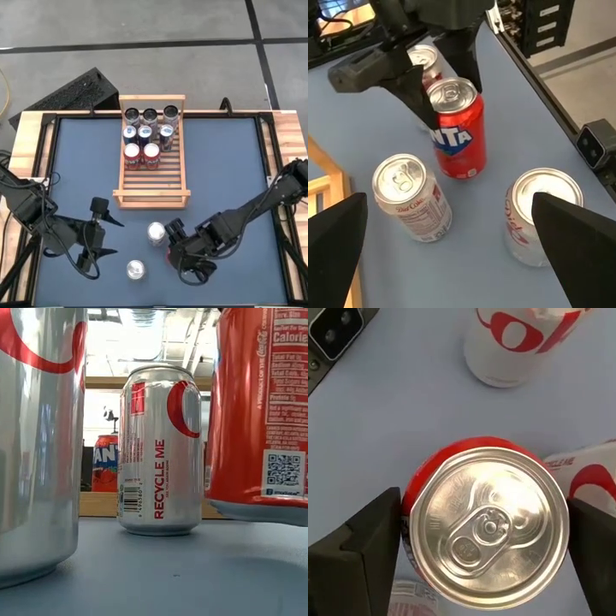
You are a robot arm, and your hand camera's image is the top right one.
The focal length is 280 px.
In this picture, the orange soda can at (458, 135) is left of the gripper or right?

Right

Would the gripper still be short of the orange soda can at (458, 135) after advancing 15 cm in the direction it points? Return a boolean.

True

